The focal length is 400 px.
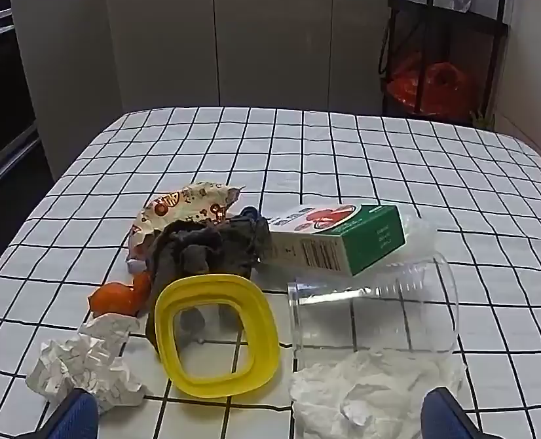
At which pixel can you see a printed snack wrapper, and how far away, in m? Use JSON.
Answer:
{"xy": [186, 205], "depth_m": 0.331}

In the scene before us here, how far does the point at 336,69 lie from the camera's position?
1218 mm

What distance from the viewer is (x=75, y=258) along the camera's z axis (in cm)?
32.9

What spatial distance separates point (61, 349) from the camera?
198 mm

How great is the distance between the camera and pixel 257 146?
0.51 m

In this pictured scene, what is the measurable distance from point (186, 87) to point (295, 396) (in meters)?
1.25

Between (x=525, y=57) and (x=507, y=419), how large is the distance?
0.81m

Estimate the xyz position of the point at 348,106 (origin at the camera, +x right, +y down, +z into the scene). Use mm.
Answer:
(256, -378, 1283)

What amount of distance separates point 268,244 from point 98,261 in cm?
15.6

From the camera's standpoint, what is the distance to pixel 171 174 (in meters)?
0.45

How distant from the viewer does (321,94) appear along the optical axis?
1.27m

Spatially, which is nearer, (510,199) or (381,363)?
(381,363)

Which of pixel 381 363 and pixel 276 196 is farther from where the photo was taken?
pixel 276 196

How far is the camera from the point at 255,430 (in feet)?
0.66

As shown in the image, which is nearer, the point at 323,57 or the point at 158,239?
the point at 158,239

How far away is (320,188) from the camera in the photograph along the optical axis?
418mm

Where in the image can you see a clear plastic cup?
[379, 306]

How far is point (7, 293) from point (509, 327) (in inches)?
16.23

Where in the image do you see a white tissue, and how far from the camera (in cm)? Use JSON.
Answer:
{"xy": [363, 411], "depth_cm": 18.0}

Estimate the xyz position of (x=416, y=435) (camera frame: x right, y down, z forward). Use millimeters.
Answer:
(85, 119, 194)
